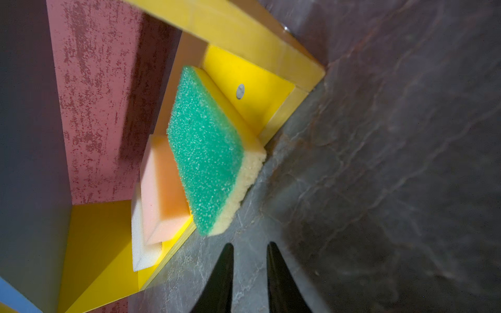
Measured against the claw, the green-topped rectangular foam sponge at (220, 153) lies left.
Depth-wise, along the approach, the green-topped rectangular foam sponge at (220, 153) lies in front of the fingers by 1.2 in.
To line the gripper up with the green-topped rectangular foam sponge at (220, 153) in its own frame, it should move 0.6 in to the left and 1.6 in up.
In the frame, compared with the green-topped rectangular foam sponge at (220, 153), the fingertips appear lower.
